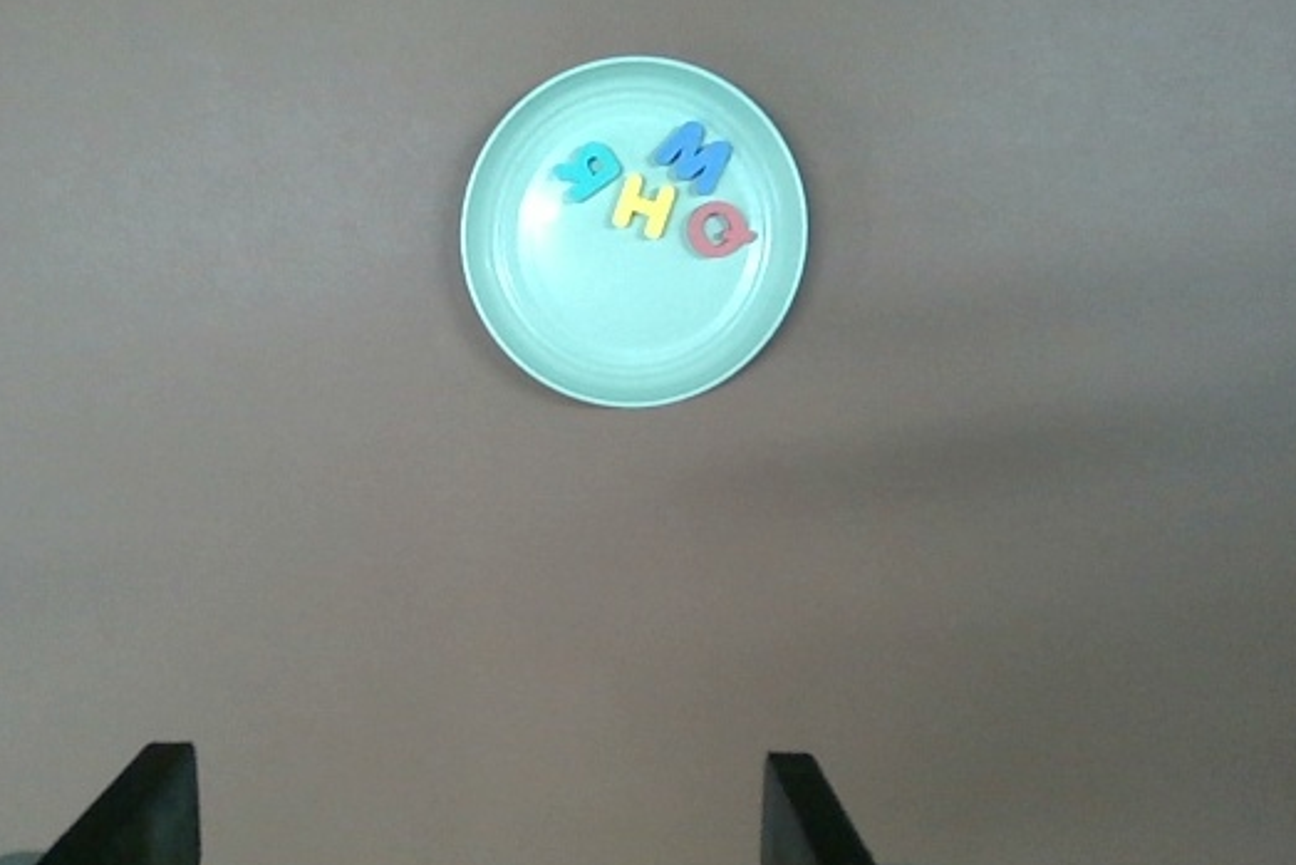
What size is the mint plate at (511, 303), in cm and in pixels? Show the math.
Real size ≈ 20.0 cm
Edge pixels: (635, 58), (635, 407)
Size in the image = 407 - 58 = 349 px
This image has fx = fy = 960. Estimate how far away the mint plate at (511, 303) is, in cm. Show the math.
Distance from the camera = focal length · real size / size in the image = 960 · 20.0 / 349 = 55.0 cm
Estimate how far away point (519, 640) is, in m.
0.635
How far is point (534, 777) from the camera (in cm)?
65.3
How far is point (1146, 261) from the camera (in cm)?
56.7
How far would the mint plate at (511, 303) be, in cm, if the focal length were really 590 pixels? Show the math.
Distance from the camera = focal length · real size / size in the image = 590 · 20.0 / 349 = 33.8 cm
